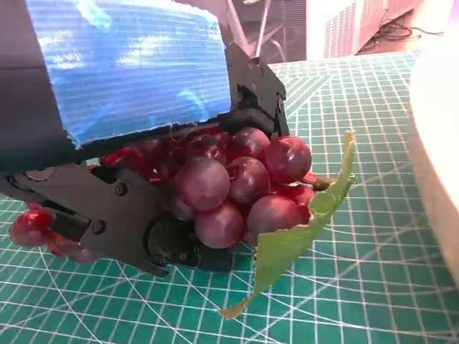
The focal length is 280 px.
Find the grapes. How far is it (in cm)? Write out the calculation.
Pixel: (237, 183)
Opposite edges: (249, 157), (249, 205)
Apparent size = 205 - 157 = 48 px
Actual size ≈ 1.8 cm
Distance = focal length * actual size / apparent size = 280 * 1.8 / 48 = 10.5 cm
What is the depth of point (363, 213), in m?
0.147
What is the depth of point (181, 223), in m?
0.100
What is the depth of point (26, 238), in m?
0.135
